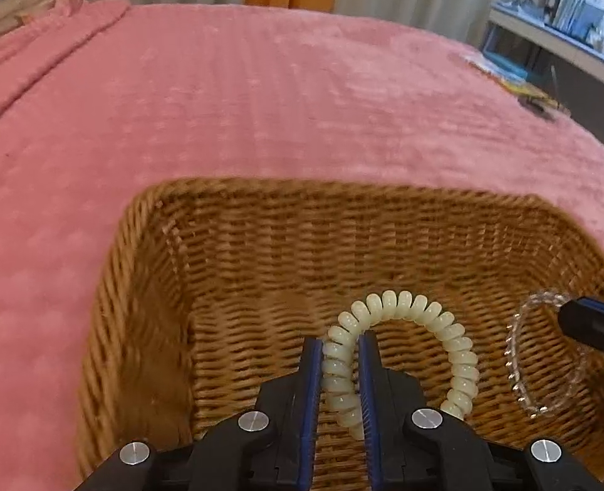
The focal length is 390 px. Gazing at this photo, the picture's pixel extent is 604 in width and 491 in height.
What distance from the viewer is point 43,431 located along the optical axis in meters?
0.139

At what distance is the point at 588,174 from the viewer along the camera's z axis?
467mm

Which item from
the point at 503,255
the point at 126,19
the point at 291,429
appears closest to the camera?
the point at 291,429

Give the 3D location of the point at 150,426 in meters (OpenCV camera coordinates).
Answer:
(-0.056, 0.064, 0.121)

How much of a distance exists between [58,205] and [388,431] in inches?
11.19

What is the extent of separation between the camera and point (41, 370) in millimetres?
162

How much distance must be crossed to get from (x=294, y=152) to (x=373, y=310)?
0.812ft

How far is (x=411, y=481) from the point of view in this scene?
0.192 ft

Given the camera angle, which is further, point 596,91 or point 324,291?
point 596,91

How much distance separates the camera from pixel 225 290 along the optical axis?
0.691 ft

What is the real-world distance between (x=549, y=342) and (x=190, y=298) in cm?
21.8

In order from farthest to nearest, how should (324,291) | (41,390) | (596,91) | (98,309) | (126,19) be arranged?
(596,91) → (126,19) → (324,291) → (41,390) → (98,309)

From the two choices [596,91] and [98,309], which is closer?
[98,309]

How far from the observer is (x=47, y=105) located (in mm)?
380

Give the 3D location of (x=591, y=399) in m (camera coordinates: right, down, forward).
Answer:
(0.175, 0.095, 0.173)

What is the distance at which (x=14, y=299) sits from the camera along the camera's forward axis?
188 mm

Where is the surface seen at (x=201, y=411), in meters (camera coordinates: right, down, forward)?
(-0.047, 0.074, 0.159)

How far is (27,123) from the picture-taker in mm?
344

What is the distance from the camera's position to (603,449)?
0.452 ft

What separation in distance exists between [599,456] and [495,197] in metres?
0.174

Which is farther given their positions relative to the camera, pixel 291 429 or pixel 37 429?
pixel 37 429

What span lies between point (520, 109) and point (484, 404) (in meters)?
0.681

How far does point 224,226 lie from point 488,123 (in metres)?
0.478
